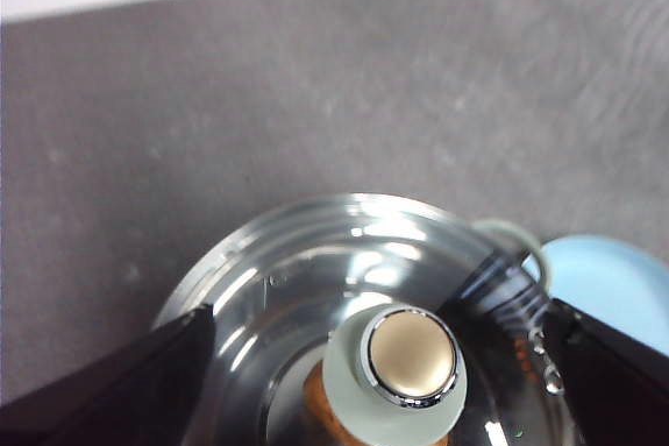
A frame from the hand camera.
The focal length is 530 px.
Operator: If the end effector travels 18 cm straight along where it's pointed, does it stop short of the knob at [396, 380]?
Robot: nope
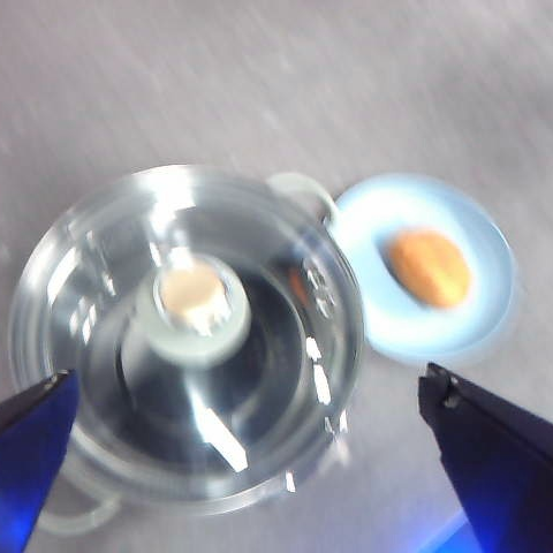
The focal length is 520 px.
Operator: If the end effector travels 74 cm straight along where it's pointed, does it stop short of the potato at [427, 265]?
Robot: nope
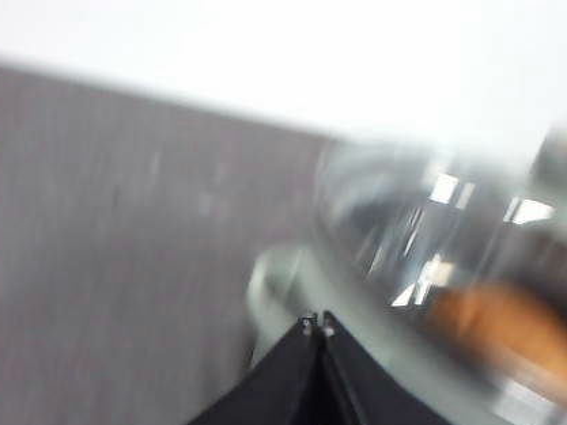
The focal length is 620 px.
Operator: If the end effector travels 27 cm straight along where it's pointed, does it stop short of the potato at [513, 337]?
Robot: nope
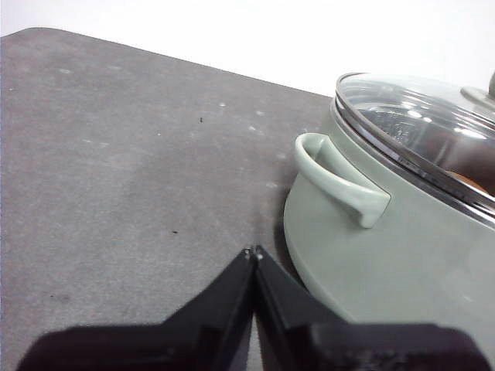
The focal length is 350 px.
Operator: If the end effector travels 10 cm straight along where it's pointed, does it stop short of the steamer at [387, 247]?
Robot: nope
